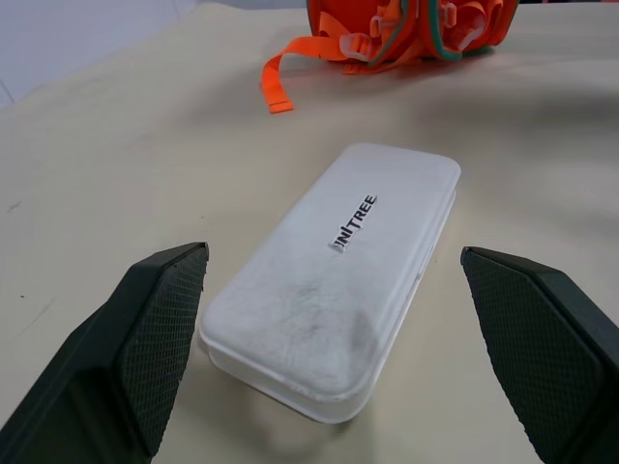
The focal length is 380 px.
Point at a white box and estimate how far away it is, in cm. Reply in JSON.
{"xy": [304, 324], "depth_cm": 13.7}
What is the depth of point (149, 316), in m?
0.067
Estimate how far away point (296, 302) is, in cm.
14.5
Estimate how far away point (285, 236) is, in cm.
17.5
